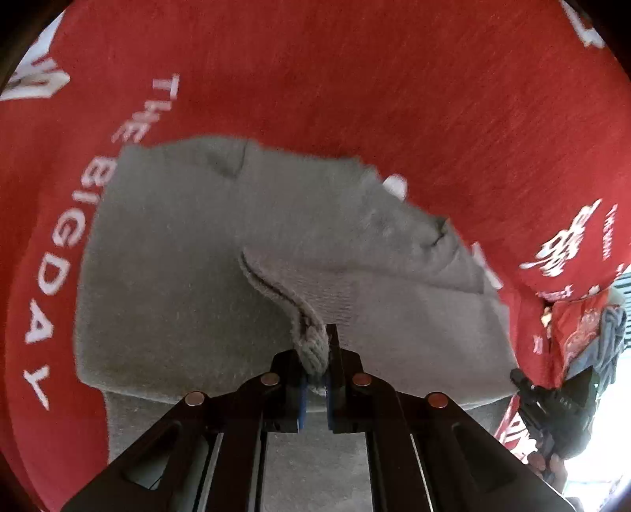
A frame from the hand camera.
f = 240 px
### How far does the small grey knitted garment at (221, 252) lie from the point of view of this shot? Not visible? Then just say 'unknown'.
Close to 13.8cm.

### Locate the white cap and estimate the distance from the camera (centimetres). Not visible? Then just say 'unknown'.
unknown

